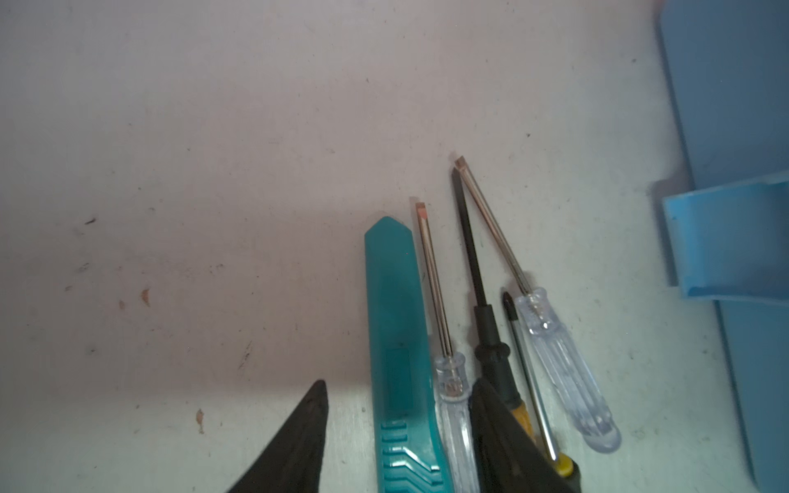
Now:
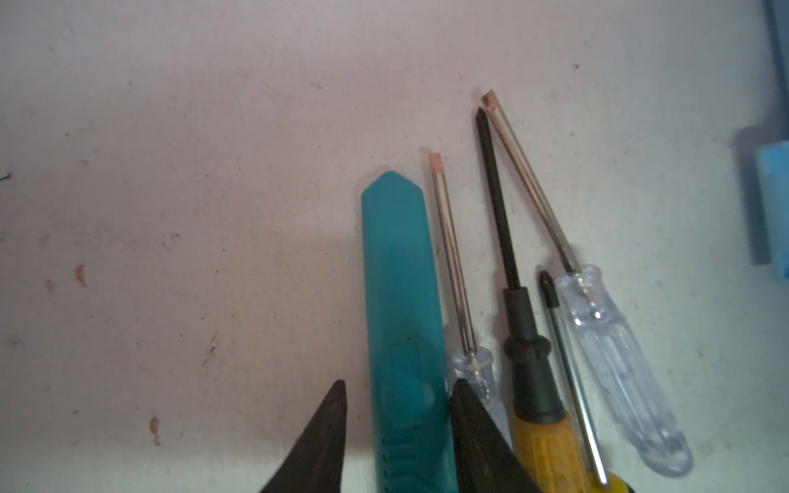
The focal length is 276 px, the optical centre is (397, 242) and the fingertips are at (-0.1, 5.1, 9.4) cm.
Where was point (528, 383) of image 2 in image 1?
[492, 379]
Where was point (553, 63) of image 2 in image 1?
[511, 132]
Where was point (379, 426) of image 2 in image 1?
[378, 416]
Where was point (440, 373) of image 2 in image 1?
[425, 372]
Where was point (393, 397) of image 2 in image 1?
[388, 392]
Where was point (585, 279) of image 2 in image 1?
[535, 297]
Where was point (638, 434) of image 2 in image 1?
[581, 421]
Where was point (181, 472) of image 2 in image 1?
[219, 455]
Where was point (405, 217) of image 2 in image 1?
[398, 252]
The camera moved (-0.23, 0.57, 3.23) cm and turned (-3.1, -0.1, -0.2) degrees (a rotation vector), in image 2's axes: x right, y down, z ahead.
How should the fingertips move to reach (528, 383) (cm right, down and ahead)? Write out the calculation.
Same point in image 1: (492, 379)
Lens distortion: small
Corrected for the turn = (492, 379) rotated by (3.1, 0.1, 0.2) degrees = (490, 361)
Shift in x = 490 - 528 = -38 px
Pixels from centre = 490 - 397 = 93 px
Depth = (focal length * move right - pixels from centre * move ahead) / shift = (276 * (-0.23) - 93 * 3.23) / (-38) = (-63.48 - 300.39) / (-38) = -363.87 / (-38) = 9.6 cm
Right of the camera ~ 4.5 cm
Down from the camera ~ 4.6 cm
From the fingertips = (right, down, depth) - fingertips = (4.5, 4.6, 9.6) - (-0.1, 5.1, 9.4) = (4.6, -0.5, 0.2) cm
Between the fingers? maybe
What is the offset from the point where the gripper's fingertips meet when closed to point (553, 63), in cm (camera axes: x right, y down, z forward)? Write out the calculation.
Same point in image 1: (511, 132)
Lens distortion: small
Corrected for the turn = (511, 132) rotated by (3.1, 0.1, 0.2) degrees = (515, 115)
Shift in y = 115 - 63 = 52 px
Pixels from centre = 115 - 242 = -127 px
Depth = (focal length * move down - pixels from centre * move ahead) / shift = (276 * 0.57 - (-127) * 3.23) / 52 = (157.32 - (-410.21)) / 52 = 567.53 / 52 = 10.9 cm
Right of the camera ~ 6.2 cm
Down from the camera ~ -6.6 cm
From the fingertips = (right, down, depth) - fingertips = (6.2, -6.6, 10.9) - (-0.1, 5.1, 9.4) = (6.3, -11.7, 1.5) cm
Between the fingers? no
